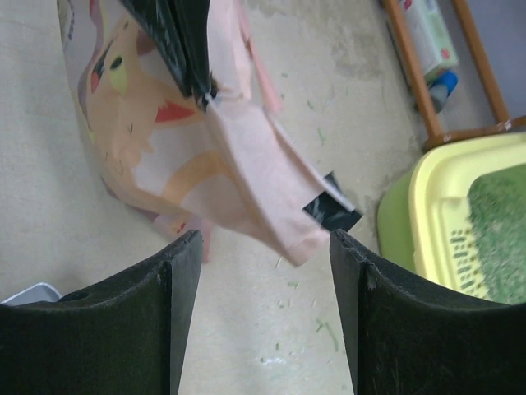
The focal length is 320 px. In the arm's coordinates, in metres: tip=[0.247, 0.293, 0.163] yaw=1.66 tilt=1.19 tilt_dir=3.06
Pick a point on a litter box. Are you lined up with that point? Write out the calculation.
Litter box: pixel (452, 218)
Going straight down, the gripper lands at: (263, 237)
Gap right in the image ≈ 0.197 m
Gap up in the image ≈ 0.034 m
Image right, in the arm's axes = (cos(yaw), sin(yaw)) = (cos(1.66), sin(1.66)) = (-0.089, 0.996)
Image up, in the arm's axes = (-sin(yaw), cos(yaw)) = (-0.996, -0.089)
Move = gap right × image right + gap up × image up = 0.197 × (-0.089, 0.996) + 0.034 × (-0.996, -0.089) = (-0.051, 0.193) m
Goal = tip + move = (0.247, 0.293) + (-0.051, 0.193) = (0.196, 0.486) m
Distance to move = √((-0.051)² + 0.193²) = 0.200 m
Lined up (within 0.02 m)? 0.200 ≥ 0.02, so no
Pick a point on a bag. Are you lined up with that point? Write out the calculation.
Bag: pixel (186, 151)
Going straight down, the gripper lands at: (263, 237)
Gap right in the image ≈ -0.035 m
Gap up in the image ≈ 0.047 m
Image right, in the arm's axes = (cos(yaw), sin(yaw)) = (cos(1.66), sin(1.66)) = (-0.089, 0.996)
Image up, in the arm's axes = (-sin(yaw), cos(yaw)) = (-0.996, -0.089)
Move = gap right × image right + gap up × image up = -0.035 × (-0.089, 0.996) + 0.047 × (-0.996, -0.089) = (-0.044, -0.039) m
Goal = tip + move = (0.247, 0.293) + (-0.044, -0.039) = (0.203, 0.254) m
Distance to move = √((-0.044)² + (-0.039)²) = 0.059 m
Lined up (within 0.02 m)? 0.059 ≥ 0.02, so no
